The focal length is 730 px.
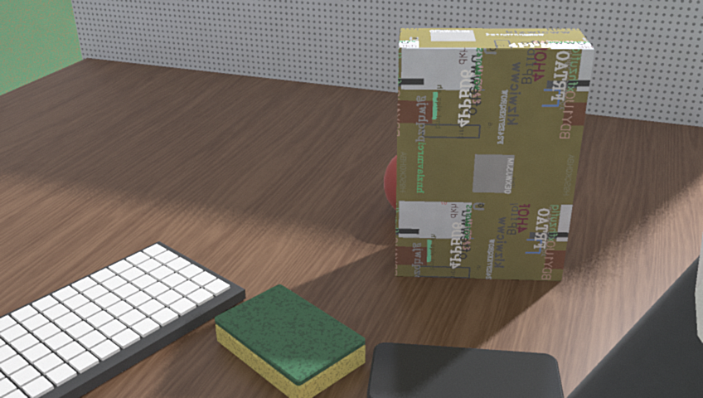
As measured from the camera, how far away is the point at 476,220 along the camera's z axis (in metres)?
0.662

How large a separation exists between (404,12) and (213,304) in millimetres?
618

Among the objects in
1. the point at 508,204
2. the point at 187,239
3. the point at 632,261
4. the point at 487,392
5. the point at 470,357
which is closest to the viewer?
the point at 487,392

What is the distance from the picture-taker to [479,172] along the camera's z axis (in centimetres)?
63.9

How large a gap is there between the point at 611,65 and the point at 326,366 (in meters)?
0.679

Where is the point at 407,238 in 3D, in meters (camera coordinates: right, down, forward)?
(0.052, 0.036, 0.676)

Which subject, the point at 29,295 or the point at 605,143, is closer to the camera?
the point at 29,295

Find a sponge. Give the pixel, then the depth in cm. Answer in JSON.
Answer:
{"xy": [290, 342], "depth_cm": 57.4}

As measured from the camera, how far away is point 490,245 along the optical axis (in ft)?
2.208

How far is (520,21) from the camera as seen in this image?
103.6 cm

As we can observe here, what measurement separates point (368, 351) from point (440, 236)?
134mm

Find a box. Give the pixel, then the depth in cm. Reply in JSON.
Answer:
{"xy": [488, 150], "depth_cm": 62.9}

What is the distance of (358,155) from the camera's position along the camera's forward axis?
944mm

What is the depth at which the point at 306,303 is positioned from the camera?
2.032 feet

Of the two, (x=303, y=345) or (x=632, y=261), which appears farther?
(x=632, y=261)

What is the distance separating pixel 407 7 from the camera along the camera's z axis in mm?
1086

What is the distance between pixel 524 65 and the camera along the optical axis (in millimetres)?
592

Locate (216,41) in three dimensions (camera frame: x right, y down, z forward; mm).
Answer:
(-227, -265, 1231)

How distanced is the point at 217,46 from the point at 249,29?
7.2 cm
